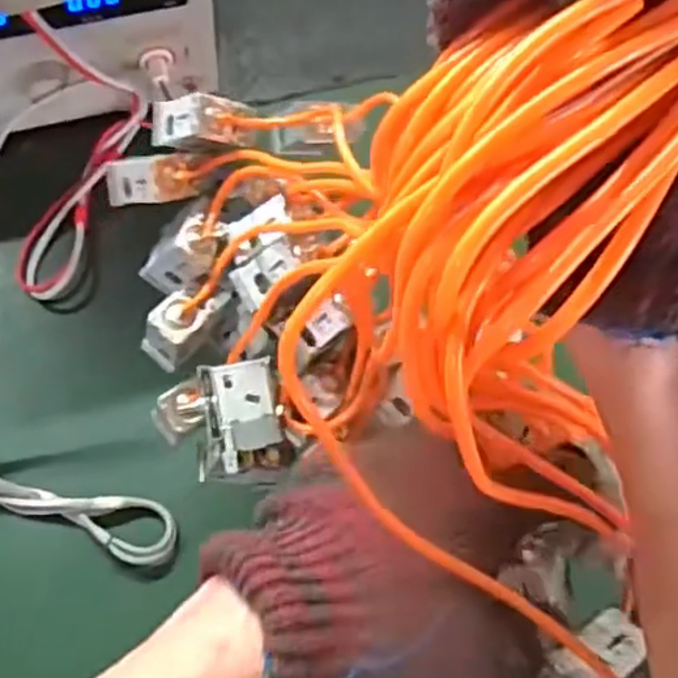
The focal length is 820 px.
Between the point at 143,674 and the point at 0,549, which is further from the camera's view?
the point at 0,549

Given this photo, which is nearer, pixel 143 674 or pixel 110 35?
pixel 143 674

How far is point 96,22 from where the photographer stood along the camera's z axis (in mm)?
591

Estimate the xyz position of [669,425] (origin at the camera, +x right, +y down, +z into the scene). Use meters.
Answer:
(0.086, 0.022, 0.233)

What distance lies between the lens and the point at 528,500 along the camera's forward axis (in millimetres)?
263

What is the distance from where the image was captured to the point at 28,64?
0.604 m

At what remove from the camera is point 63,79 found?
61.5cm

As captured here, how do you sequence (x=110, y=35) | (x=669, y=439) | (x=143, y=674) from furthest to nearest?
(x=110, y=35)
(x=143, y=674)
(x=669, y=439)

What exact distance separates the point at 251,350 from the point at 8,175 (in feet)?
1.076

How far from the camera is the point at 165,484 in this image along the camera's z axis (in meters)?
0.599

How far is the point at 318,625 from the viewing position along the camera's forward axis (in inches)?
10.78

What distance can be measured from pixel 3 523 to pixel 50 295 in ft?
0.646

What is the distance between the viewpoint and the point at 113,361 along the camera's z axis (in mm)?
616

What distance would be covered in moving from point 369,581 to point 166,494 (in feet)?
1.115

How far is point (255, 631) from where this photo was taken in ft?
0.909

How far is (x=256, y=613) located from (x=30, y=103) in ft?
1.581

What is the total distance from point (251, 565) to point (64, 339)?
378 mm

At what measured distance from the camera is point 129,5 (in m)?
0.583

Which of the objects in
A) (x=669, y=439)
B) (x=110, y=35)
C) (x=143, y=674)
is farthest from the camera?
(x=110, y=35)

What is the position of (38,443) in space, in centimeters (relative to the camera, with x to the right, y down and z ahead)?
(-22.2, 7.7, 59.0)

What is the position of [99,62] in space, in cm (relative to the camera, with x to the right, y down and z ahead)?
(-18.4, -21.3, 60.7)

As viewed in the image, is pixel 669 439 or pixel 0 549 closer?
pixel 669 439
